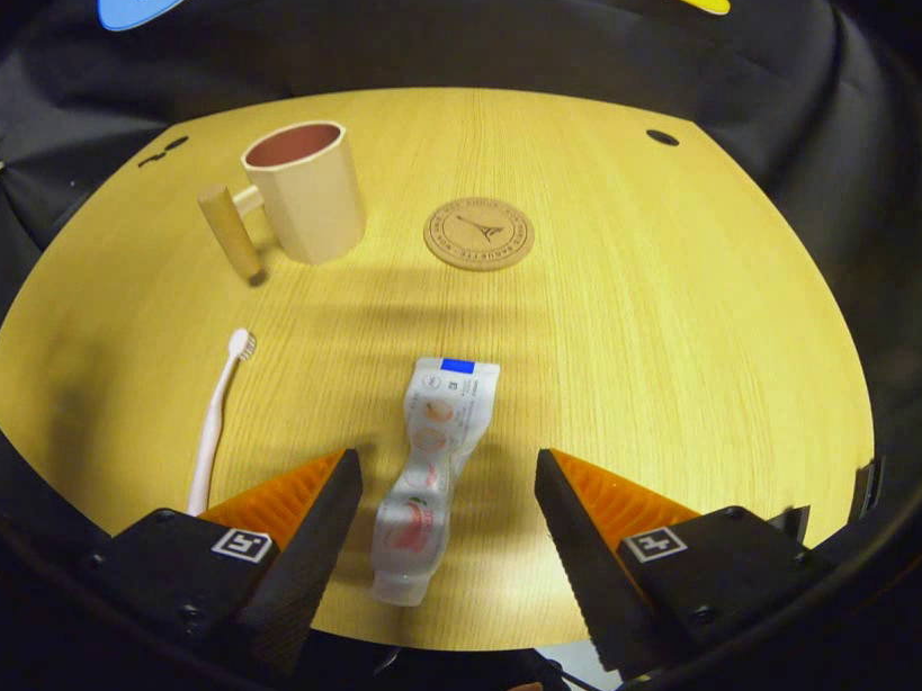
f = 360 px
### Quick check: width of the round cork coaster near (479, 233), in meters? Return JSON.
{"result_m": 0.088}

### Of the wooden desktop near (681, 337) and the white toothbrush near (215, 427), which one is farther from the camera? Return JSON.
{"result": "wooden desktop"}

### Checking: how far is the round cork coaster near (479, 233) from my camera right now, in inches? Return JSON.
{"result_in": 11.3}

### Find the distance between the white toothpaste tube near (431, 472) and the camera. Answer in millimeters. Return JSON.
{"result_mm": 154}

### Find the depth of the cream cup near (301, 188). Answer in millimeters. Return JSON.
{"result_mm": 214}

